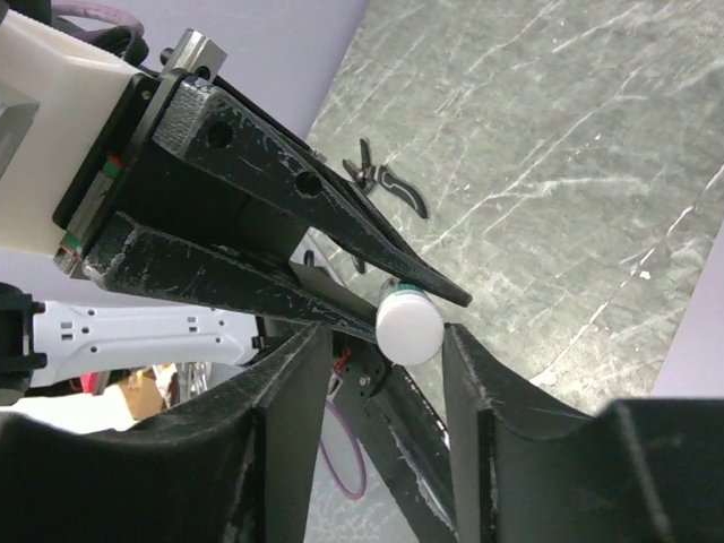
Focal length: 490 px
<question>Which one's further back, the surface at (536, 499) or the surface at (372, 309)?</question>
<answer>surface at (372, 309)</answer>
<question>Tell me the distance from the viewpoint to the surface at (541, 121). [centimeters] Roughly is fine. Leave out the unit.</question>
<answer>46</answer>
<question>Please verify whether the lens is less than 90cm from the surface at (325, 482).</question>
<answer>yes</answer>
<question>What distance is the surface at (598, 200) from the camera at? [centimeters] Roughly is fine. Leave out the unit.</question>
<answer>41</answer>
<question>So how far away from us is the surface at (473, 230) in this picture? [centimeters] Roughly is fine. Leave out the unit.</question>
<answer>51</answer>
